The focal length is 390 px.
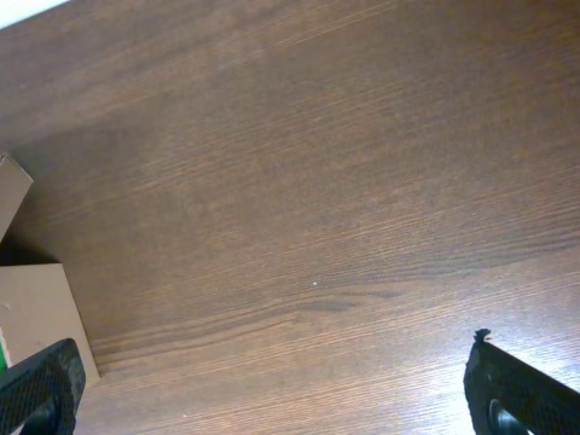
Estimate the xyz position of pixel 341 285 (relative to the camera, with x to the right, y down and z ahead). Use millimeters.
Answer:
(50, 67, 388)

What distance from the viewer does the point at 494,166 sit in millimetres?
381

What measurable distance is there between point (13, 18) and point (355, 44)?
405 millimetres

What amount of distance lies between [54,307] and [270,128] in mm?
284

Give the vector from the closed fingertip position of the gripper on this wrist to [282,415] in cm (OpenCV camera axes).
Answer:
(-0.4, 16.0, 29.0)

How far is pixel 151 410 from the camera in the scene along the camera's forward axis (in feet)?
1.310

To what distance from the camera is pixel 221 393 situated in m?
0.393

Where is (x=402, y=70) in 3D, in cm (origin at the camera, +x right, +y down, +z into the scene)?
(11.3, -14.8, 39.8)

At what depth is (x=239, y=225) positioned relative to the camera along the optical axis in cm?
40.4

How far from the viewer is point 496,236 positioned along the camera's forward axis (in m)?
0.376

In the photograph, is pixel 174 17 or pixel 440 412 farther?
pixel 174 17

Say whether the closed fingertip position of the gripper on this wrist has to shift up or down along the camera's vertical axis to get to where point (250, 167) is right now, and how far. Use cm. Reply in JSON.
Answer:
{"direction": "up", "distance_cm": 8.7}

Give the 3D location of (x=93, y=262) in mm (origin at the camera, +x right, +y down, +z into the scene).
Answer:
(-215, 50, 419)

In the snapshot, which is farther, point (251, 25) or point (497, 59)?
point (251, 25)

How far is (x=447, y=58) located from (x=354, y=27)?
0.325 ft

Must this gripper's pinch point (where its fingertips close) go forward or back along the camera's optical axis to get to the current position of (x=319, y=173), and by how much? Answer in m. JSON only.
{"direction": "forward", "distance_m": 0.304}

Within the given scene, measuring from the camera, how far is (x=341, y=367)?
382mm

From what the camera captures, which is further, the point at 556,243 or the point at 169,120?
the point at 169,120

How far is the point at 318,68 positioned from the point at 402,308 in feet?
0.842

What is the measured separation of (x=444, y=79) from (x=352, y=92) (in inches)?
3.56

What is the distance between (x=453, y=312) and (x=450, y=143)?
0.162 meters

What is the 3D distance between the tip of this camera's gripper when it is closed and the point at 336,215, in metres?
0.305

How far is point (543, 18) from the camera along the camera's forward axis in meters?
0.387

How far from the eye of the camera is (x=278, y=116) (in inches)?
16.08

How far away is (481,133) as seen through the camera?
38.5cm
